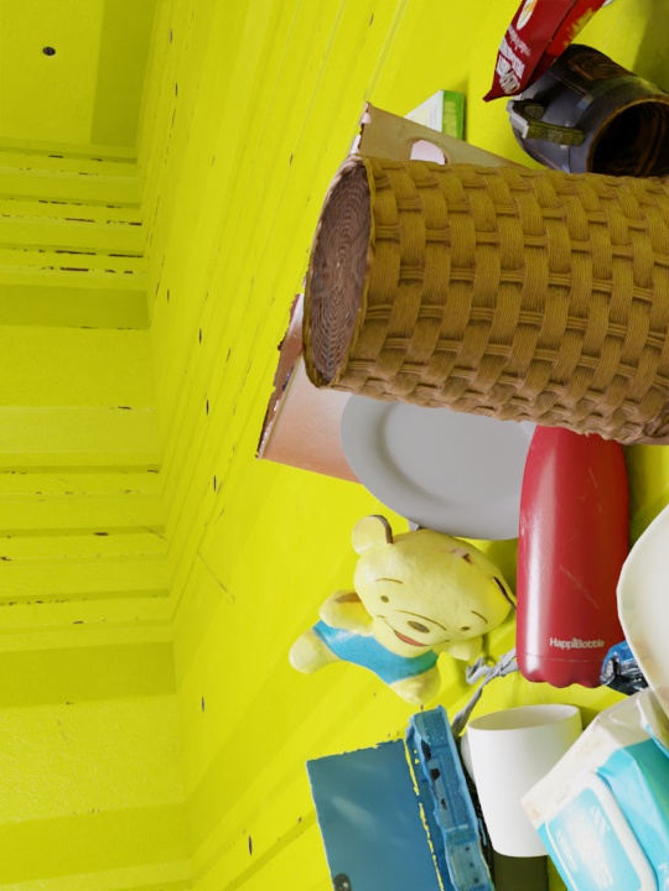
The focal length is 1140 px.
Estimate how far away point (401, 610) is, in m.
0.914
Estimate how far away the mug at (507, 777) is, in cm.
81.6
